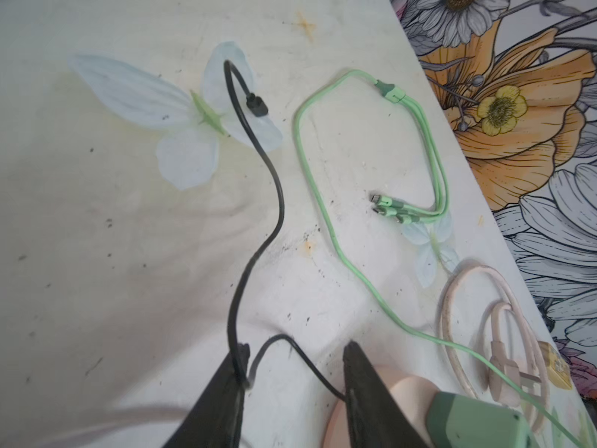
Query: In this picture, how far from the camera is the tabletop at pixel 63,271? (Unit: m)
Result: ~0.106 m
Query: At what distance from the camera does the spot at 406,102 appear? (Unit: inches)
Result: ~11.3 in
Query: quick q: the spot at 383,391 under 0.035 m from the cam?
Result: no
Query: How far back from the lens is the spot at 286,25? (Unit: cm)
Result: ~21.7 cm
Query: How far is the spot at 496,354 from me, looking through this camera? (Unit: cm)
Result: ~24.9 cm
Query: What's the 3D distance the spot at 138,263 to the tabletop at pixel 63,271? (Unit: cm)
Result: ~2.7 cm
